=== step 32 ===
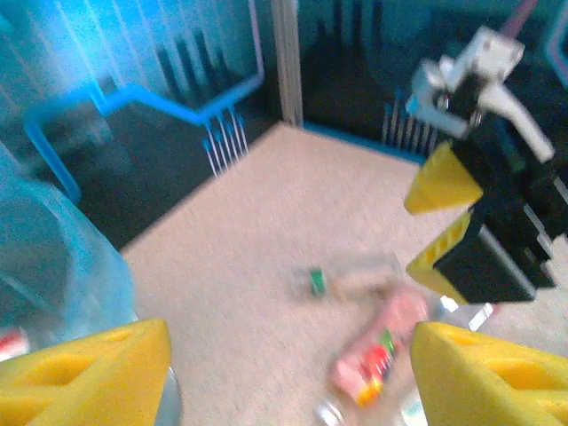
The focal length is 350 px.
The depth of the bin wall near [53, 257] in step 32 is 380 mm.
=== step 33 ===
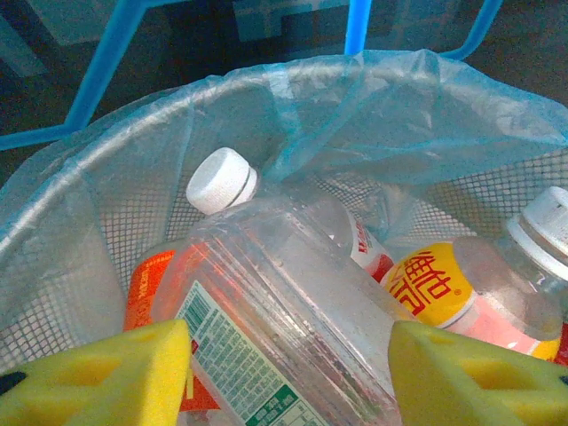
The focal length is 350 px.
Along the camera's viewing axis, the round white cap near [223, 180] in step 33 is 154 mm out.
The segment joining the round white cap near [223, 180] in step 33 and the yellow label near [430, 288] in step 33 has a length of 96 mm.
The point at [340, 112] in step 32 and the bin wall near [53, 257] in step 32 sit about 676 mm from each other.
